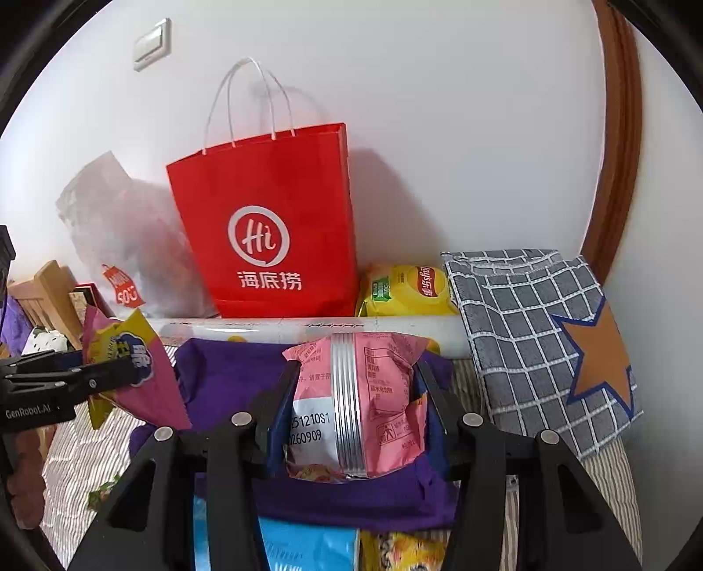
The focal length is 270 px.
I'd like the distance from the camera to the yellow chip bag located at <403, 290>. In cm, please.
Approx. 39.2 cm
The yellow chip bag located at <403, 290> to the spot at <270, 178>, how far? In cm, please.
Approx. 23.8 cm
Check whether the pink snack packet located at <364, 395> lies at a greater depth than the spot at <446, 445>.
Yes
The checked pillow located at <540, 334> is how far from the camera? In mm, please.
Approx. 294 mm
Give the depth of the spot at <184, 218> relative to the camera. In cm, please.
Approx. 29.4 cm
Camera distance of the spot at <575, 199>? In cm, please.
Approx. 34.3 cm
